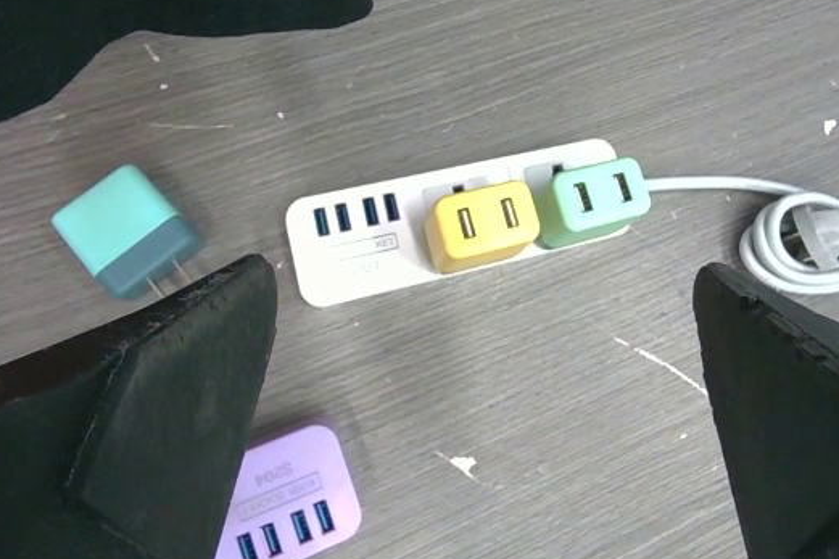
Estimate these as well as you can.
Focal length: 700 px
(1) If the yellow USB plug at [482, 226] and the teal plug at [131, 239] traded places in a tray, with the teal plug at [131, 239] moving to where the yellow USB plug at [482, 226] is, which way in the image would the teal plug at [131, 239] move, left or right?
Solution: right
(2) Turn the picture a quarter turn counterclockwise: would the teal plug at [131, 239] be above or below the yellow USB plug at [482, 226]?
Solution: below
